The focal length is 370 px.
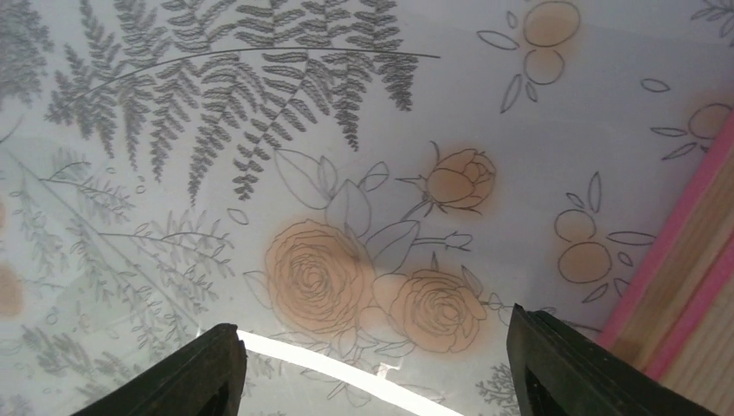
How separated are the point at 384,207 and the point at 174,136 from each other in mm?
83

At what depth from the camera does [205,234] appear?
5.38 inches

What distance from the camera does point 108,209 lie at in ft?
0.496

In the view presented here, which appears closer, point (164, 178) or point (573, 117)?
point (573, 117)

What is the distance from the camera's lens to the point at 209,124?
129 mm

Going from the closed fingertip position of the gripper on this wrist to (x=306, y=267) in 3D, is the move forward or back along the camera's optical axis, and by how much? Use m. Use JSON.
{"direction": "forward", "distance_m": 0.029}

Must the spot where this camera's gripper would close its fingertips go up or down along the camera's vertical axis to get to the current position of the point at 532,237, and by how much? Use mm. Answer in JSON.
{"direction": "up", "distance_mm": 27}

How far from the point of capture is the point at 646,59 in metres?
0.087

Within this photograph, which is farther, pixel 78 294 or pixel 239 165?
pixel 78 294

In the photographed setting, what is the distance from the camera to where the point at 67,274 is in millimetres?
166

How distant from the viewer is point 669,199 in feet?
0.292

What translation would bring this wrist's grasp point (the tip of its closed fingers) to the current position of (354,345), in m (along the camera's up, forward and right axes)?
(-0.010, 0.028, -0.007)

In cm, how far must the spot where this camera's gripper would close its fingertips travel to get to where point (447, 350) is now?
3.0

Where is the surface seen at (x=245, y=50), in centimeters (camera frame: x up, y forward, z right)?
(5.2, 12.0, -4.0)

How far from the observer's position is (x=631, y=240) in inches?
3.66

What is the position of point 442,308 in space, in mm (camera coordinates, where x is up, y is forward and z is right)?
(-29, 111, 22)

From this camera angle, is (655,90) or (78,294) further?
(78,294)

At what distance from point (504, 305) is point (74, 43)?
18.3 cm

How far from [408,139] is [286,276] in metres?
0.062

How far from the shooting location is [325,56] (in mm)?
112

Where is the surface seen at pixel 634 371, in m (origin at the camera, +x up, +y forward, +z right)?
(-0.026, 0.060, 0.044)

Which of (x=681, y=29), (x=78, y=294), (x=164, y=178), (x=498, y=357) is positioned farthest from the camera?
(x=78, y=294)

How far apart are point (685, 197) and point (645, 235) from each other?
12 millimetres

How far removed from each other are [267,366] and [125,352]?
0.073 m

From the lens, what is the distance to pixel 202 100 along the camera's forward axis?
129 mm

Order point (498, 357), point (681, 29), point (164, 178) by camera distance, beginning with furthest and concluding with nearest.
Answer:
1. point (164, 178)
2. point (498, 357)
3. point (681, 29)

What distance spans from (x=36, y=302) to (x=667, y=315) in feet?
0.816
